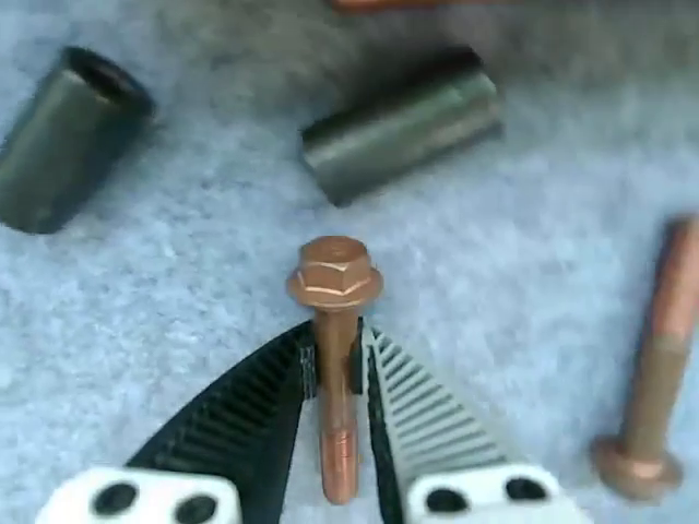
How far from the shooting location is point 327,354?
11.3 cm

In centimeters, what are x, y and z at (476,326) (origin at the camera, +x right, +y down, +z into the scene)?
(3.0, 1.5, 11.7)

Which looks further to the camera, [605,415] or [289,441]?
[605,415]

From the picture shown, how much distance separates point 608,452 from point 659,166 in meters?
0.071

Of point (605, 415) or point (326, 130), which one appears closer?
point (326, 130)

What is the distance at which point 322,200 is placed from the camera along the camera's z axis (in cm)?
10.4

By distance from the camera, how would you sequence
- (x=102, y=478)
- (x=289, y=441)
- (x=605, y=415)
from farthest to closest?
(x=605, y=415) > (x=289, y=441) > (x=102, y=478)

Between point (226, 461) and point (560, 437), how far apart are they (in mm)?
91

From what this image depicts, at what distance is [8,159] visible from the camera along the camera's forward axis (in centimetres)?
8.8

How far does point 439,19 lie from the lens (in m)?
0.089

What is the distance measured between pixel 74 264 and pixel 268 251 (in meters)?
0.045

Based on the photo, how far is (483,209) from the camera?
104 millimetres

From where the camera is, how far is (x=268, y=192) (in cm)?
10.4

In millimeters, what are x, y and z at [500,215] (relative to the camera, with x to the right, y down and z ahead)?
(32, -10, 105)

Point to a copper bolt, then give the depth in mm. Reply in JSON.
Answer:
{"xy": [335, 274], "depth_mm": 99}

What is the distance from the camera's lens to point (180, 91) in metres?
0.096

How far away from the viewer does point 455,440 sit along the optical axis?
3.37 inches

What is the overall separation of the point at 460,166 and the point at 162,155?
61 mm
